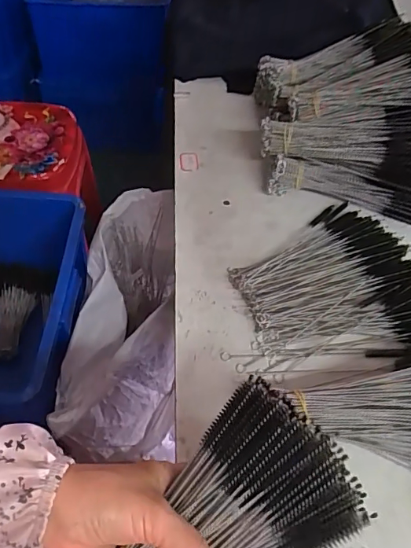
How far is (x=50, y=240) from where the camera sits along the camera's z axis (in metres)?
0.908

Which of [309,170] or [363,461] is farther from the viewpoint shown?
[309,170]

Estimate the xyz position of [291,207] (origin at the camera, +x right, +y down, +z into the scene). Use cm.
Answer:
(10.7, -8.1, 61.3)

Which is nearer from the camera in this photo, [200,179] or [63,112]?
[200,179]

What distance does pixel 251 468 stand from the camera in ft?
0.866

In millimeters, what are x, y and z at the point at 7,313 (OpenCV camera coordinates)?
(-398, 80, 897)

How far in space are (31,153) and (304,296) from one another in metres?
0.719

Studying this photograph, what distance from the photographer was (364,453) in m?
0.396

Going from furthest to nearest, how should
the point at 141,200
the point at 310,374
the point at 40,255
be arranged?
the point at 40,255 → the point at 141,200 → the point at 310,374

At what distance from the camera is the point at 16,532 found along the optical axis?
23.5 cm

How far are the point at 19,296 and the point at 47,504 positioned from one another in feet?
2.475

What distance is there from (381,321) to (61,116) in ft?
2.882

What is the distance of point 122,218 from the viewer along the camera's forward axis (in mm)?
863

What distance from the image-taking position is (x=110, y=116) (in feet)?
5.491

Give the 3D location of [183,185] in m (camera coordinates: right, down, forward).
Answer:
(-0.031, -0.114, 0.633)

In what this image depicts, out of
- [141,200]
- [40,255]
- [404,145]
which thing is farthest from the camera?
[40,255]

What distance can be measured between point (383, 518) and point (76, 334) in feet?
1.686

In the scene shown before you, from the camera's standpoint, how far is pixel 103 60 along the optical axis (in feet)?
5.003

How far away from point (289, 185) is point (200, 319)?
0.228 metres

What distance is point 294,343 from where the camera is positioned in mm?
475

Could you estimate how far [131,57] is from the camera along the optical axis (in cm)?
150.0

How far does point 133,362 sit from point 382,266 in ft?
1.155

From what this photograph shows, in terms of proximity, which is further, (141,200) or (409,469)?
(141,200)
